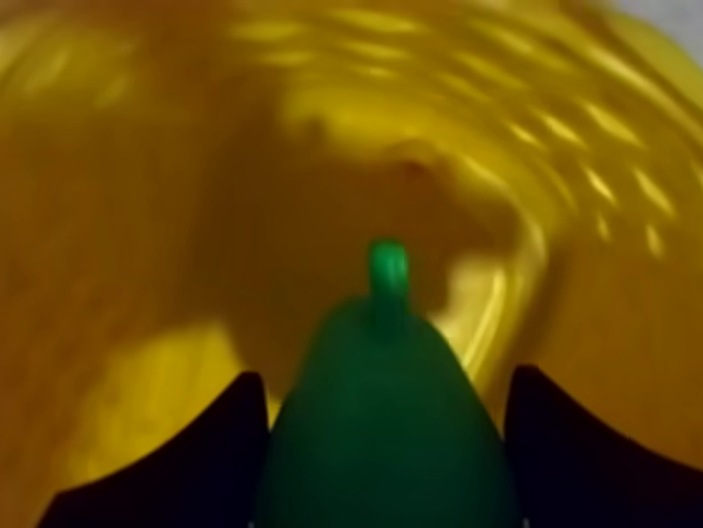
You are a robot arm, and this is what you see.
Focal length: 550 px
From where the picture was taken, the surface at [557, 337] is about 0.173 meters away.
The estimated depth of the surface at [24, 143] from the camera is 0.098 meters.
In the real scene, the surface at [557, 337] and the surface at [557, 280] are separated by 0.020 meters, point to point.
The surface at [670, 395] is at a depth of 0.126 meters.
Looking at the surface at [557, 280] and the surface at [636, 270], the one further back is the surface at [557, 280].
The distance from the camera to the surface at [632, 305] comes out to 0.147 meters.
